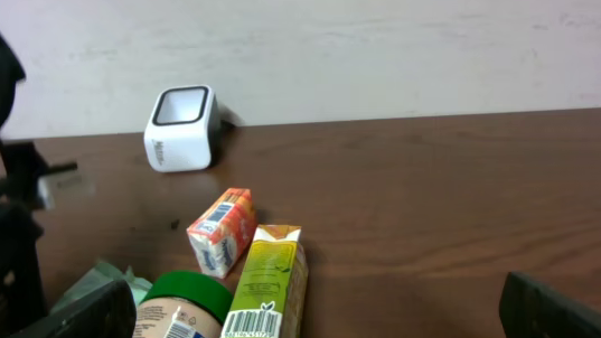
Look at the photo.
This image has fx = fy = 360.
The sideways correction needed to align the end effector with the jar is 79 mm left.
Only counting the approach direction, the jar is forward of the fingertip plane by 98 mm.
